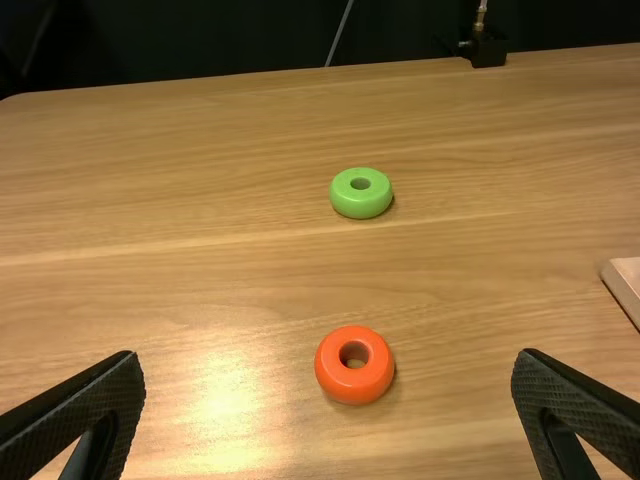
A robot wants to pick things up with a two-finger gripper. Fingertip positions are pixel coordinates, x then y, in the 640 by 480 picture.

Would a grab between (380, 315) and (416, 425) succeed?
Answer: No

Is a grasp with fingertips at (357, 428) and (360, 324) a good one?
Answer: Yes

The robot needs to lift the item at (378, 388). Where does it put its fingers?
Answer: [[296, 369], [411, 373]]

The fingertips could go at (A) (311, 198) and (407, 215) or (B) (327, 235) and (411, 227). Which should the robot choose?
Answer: A

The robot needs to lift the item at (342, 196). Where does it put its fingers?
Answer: [[317, 198], [404, 199]]

